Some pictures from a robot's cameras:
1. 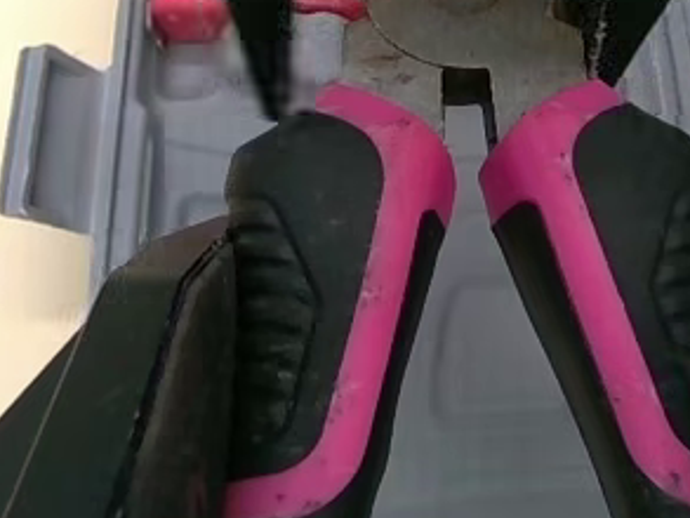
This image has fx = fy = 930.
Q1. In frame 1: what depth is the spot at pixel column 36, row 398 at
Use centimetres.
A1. 6.9 cm.

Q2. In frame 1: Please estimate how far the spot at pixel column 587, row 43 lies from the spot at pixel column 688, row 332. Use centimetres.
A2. 3.9 cm.

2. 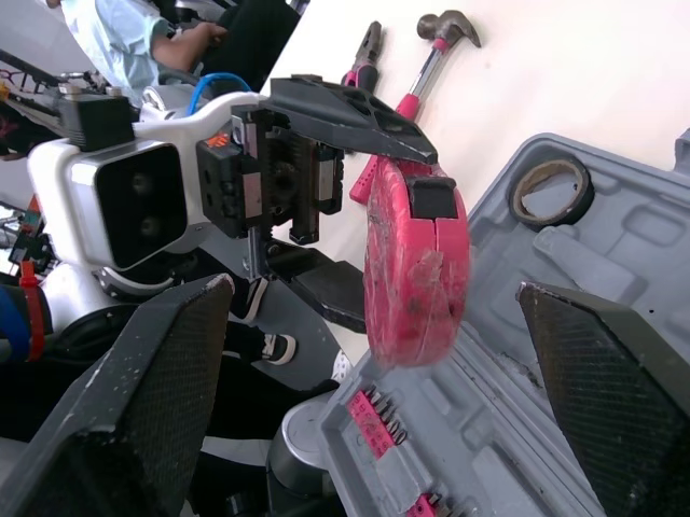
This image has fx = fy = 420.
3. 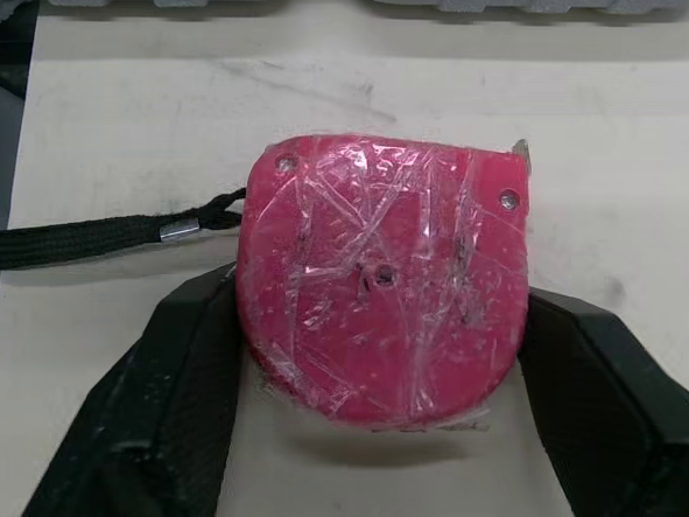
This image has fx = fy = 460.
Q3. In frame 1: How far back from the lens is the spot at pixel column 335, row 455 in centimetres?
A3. 7.9 cm.

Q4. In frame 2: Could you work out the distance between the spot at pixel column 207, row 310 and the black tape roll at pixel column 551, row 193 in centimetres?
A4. 20.9 cm.

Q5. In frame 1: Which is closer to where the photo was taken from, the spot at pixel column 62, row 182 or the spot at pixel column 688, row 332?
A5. The spot at pixel column 688, row 332.

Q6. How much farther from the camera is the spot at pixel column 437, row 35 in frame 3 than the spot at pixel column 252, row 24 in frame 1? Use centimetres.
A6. 3.1 cm.

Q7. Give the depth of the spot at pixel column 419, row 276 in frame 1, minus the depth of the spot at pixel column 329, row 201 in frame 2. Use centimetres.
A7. -11.4 cm.

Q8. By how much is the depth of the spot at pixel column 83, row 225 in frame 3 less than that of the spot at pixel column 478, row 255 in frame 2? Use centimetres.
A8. 15.9 cm.

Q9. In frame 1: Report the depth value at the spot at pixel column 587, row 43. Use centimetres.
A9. 10.2 cm.

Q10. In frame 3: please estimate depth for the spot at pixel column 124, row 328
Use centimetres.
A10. 9.3 cm.

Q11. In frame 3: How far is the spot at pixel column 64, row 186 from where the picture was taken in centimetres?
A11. 10.1 cm.

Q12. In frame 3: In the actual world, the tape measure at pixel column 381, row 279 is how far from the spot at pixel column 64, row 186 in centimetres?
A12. 7.4 cm.

